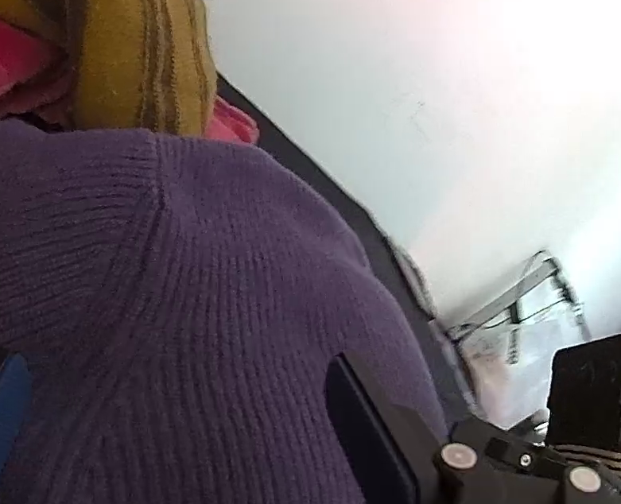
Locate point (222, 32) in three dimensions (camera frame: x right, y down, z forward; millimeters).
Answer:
(-84, -230, 471)

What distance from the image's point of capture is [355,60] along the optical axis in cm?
56.6

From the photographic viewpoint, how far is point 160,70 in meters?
0.190

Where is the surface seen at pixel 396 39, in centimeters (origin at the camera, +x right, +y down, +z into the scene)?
(11.9, -25.8, 56.3)

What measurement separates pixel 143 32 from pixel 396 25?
45.1 centimetres

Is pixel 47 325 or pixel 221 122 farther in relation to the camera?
pixel 221 122

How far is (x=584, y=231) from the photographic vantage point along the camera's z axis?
1.351m

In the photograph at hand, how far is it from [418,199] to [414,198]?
0.011 metres

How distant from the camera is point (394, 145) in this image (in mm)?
712

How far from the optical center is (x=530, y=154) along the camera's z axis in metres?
0.887

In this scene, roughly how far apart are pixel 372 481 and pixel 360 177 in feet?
2.214

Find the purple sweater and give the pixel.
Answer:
(186, 401)

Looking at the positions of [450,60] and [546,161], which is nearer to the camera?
[450,60]

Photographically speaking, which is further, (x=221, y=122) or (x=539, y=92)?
(x=539, y=92)

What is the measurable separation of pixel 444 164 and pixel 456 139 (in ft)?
0.169

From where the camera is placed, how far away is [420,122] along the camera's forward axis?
696 millimetres

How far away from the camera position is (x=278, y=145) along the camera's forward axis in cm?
56.7

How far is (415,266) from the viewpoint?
37.96 inches
